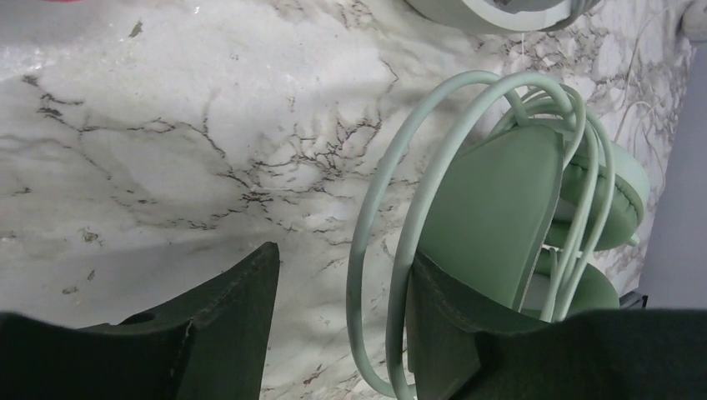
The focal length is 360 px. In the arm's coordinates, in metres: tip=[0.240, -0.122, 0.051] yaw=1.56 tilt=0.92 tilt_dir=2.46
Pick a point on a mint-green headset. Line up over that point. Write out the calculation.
Mint-green headset: pixel (528, 200)
Going straight down, the gripper lands at: (289, 229)
Offset right in the picture ≈ 0.060 m
Offset up in the picture ≈ 0.021 m
Picture right, in the arm's axes = (cos(yaw), sin(yaw)) = (cos(1.56), sin(1.56)) = (0.011, 1.000)
Picture up, in the arm's axes = (-sin(yaw), cos(yaw)) = (-1.000, 0.011)
Move = offset right × picture right + offset up × picture up = 0.060 × (0.011, 1.000) + 0.021 × (-1.000, 0.011) = (-0.020, 0.060) m
Target = tip + move = (0.240, -0.122) + (-0.020, 0.060) = (0.220, -0.062) m
Length of the move = √((-0.020)² + 0.060²) = 0.063 m
Already lined up (within 0.02 m)? 0.063 ≥ 0.02, so no
